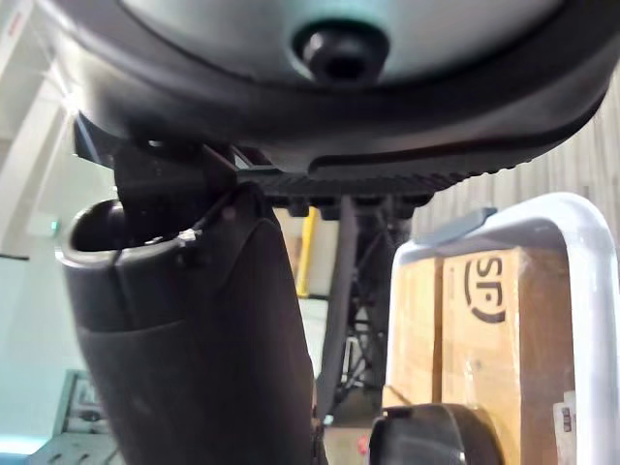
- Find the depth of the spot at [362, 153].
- about 6.1 centimeters
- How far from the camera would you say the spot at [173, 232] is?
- about 6.2 centimeters
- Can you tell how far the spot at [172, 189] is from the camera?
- about 6.2 centimeters
